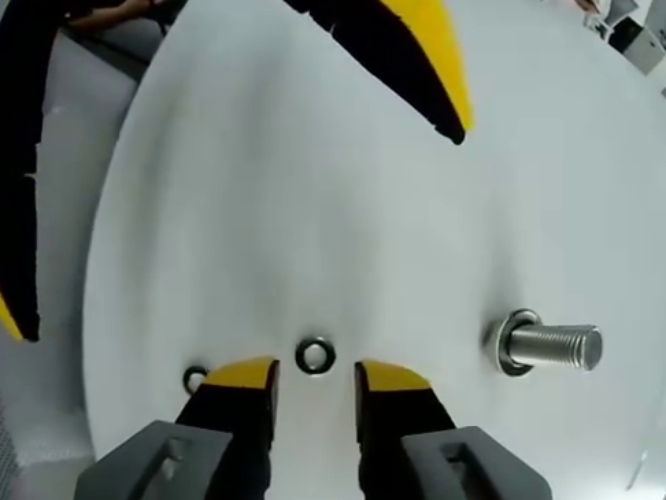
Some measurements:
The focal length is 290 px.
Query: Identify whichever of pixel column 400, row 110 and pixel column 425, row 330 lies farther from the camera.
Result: pixel column 400, row 110
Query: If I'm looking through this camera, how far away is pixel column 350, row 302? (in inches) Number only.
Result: 5.4
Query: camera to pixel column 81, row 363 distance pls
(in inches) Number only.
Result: 4.8
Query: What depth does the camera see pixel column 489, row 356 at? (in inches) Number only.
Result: 5.0
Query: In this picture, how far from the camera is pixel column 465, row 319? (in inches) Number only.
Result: 5.5
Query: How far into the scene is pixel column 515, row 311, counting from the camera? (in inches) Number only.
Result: 4.9
